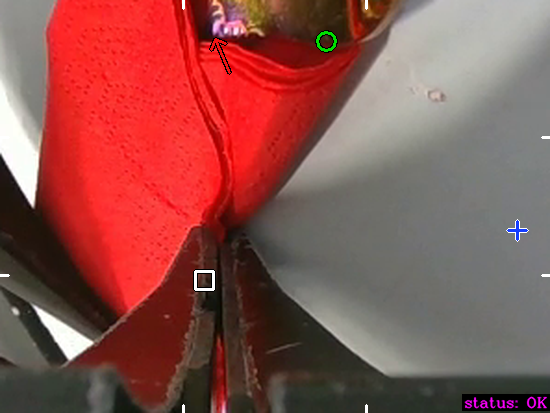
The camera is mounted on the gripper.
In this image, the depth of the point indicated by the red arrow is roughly 111 mm.
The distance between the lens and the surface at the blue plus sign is 94 mm.
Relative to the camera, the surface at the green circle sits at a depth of 96 mm.
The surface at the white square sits 113 mm from the camera.
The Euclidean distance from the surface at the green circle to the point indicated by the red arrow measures 22 mm.
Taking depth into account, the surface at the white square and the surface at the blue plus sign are 46 mm apart.
